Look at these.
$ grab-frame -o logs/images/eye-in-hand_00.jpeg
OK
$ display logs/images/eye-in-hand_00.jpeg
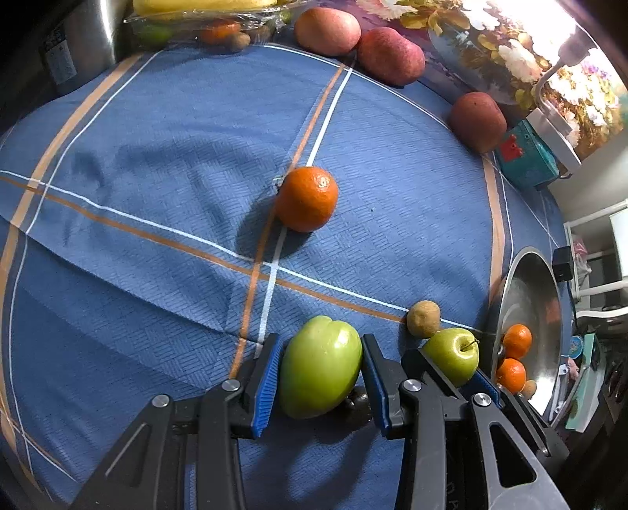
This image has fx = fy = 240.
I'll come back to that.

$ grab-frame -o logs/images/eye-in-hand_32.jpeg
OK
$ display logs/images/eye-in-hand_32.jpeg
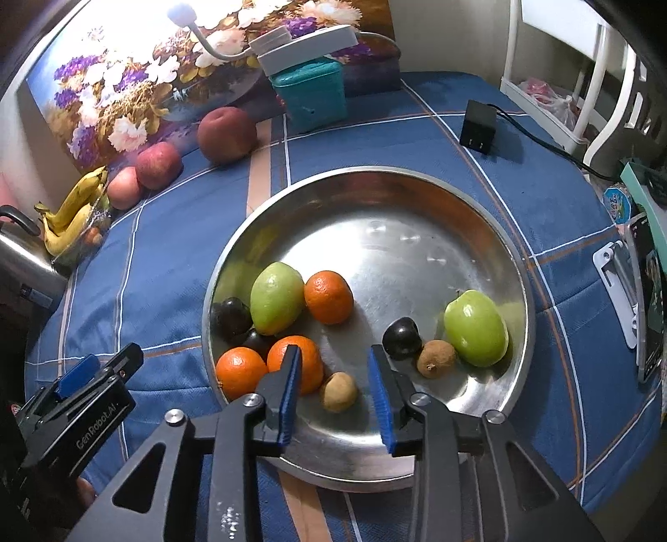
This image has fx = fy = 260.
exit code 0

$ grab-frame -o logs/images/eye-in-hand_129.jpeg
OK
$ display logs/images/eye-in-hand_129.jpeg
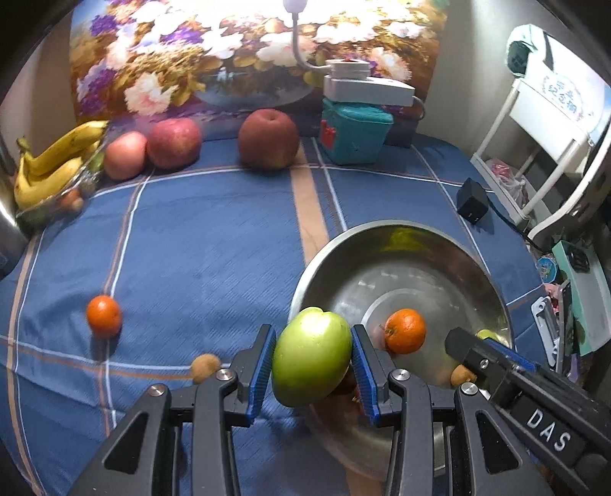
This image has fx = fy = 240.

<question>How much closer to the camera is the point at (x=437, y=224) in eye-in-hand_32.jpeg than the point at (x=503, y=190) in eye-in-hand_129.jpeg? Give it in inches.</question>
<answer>7.5 inches.</answer>
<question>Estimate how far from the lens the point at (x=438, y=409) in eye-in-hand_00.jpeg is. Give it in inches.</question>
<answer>2.5 inches.</answer>
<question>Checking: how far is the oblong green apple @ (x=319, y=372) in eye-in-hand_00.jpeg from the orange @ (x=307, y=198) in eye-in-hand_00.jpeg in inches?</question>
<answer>3.2 inches.</answer>
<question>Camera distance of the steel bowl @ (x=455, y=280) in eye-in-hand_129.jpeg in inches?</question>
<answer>8.8 inches.</answer>
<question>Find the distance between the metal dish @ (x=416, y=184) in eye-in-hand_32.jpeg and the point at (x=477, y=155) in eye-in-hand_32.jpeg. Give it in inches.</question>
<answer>4.7 inches.</answer>
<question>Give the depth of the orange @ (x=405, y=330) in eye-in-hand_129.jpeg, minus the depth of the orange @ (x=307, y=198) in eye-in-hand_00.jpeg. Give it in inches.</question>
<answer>1.9 inches.</answer>
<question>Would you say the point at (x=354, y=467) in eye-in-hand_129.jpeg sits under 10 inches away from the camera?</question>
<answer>Yes.</answer>
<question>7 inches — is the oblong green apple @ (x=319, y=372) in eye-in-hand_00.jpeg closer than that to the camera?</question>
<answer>Yes.</answer>
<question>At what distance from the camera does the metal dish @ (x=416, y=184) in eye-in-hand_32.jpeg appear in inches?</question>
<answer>7.4 inches.</answer>
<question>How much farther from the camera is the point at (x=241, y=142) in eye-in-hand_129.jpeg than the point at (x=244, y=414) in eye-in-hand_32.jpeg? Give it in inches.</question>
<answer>6.6 inches.</answer>
